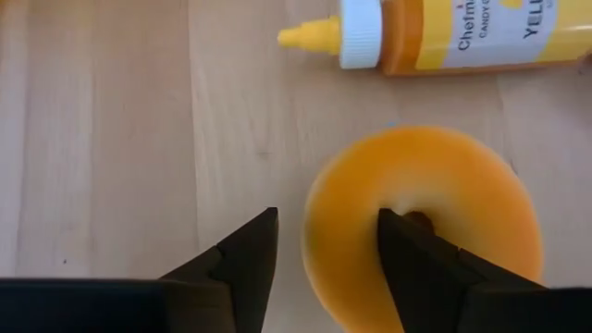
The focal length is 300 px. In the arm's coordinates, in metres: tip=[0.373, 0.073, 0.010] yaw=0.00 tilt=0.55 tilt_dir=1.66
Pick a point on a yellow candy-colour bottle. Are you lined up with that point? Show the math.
Yellow candy-colour bottle: pixel (412, 37)
Where the gripper would land: (326, 221)
Offset right in the image ~ 0.031 m
Offset up in the image ~ 0.066 m
Image right, in the arm's axes = (cos(yaw), sin(yaw)) = (cos(0.00), sin(0.00)) = (1.000, 0.000)
Image up, in the arm's axes = (-sin(yaw), cos(yaw)) = (0.000, 1.000)
Move = offset right * image right + offset up * image up = 0.031 * (1.000, 0.000) + 0.066 * (0.000, 1.000) = (0.031, 0.066) m
Target = tip + move = (0.373, 0.073) + (0.031, 0.066) = (0.404, 0.139) m
Length of the move = sqrt(0.031**2 + 0.066**2) = 0.073 m
Lined up (within 0.02 m)? 0.073 >= 0.02, so no
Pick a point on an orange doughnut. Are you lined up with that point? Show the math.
Orange doughnut: pixel (418, 169)
Where the gripper would land: (326, 221)
Offset right in the image ~ 0.033 m
Offset up in the image ~ 0.018 m
Image right, in the arm's axes = (cos(yaw), sin(yaw)) = (cos(0.00), sin(0.00)) = (1.000, 0.000)
Image up, in the arm's axes = (-sin(yaw), cos(yaw)) = (0.000, 1.000)
Move = offset right * image right + offset up * image up = 0.033 * (1.000, 0.000) + 0.018 * (0.000, 1.000) = (0.033, 0.018) m
Target = tip + move = (0.373, 0.073) + (0.033, 0.018) = (0.406, 0.091) m
Length of the move = sqrt(0.033**2 + 0.018**2) = 0.038 m
Lined up (within 0.02 m)? 0.038 >= 0.02, so no
